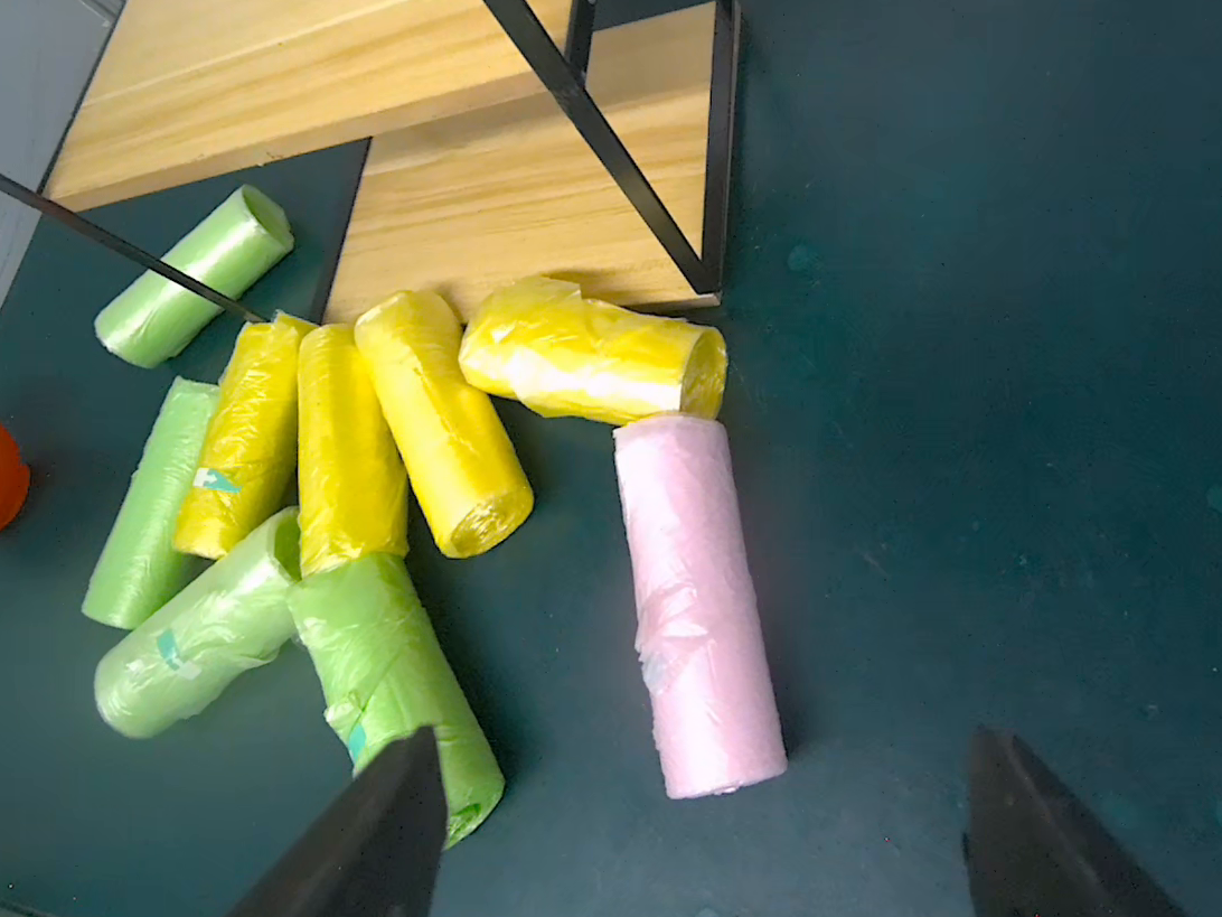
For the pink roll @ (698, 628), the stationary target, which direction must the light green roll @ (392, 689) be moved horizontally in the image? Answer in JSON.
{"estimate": "right"}

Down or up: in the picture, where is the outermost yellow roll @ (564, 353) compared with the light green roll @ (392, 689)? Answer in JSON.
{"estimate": "up"}

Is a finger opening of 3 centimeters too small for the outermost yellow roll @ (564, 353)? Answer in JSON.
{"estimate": true}

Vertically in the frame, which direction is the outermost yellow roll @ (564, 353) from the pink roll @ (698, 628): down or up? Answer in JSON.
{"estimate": "up"}

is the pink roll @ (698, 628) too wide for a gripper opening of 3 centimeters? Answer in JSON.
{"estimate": true}

